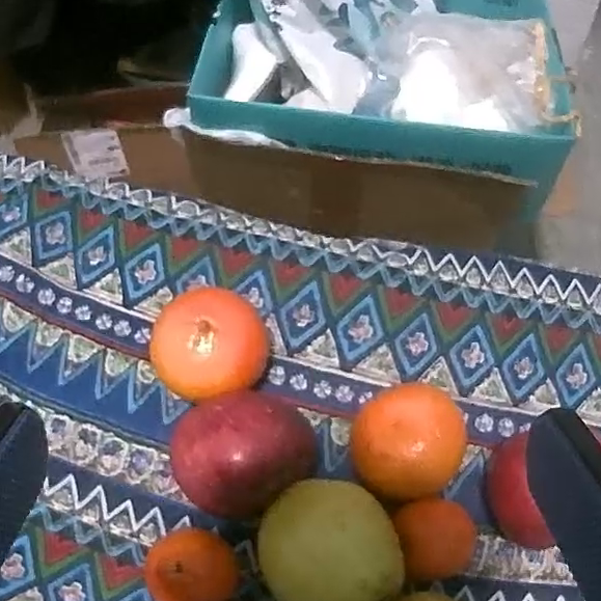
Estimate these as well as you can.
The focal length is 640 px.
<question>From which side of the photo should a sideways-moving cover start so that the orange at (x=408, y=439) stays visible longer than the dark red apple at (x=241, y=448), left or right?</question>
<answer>Left</answer>
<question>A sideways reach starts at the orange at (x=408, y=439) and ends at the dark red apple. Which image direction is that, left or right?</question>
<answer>Left</answer>
